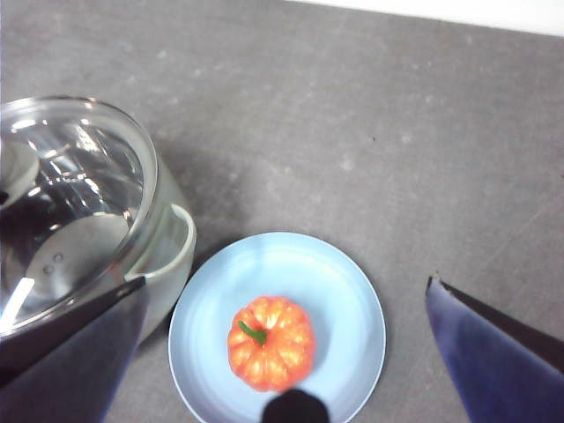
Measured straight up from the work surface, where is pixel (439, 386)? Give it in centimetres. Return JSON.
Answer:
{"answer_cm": 0.0}
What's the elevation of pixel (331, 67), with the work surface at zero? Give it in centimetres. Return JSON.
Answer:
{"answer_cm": 0.0}
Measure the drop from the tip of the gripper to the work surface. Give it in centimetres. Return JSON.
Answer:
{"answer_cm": 26.6}
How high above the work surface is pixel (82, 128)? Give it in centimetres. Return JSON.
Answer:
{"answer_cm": 12.2}
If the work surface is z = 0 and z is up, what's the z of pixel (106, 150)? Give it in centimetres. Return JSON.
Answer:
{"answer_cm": 10.3}
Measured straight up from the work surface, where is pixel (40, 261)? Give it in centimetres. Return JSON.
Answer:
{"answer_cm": 1.6}
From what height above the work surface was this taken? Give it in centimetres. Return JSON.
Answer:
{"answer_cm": 39.2}
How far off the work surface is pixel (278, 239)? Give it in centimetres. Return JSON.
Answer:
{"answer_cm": 2.1}
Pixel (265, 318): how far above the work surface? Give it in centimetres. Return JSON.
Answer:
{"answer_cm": 5.6}
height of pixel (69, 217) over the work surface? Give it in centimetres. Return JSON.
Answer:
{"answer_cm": 2.6}
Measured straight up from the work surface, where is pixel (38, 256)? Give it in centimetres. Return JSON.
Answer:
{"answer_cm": 1.7}
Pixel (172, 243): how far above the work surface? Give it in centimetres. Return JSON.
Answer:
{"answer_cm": 9.6}
